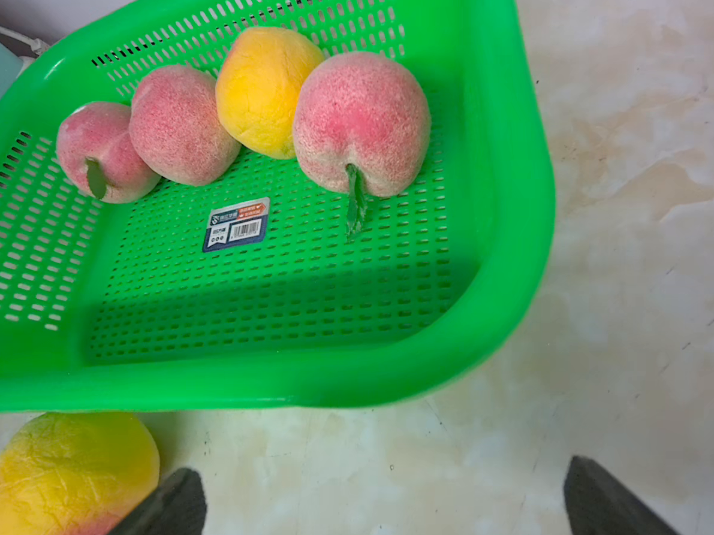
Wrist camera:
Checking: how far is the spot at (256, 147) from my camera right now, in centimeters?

27.8 centimeters

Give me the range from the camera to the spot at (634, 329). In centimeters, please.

17.9 centimeters

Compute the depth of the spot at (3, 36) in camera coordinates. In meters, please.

0.503 meters

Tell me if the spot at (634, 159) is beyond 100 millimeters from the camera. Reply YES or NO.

YES

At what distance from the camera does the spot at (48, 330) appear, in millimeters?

320 millimeters

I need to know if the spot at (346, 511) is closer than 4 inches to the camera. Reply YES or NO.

NO

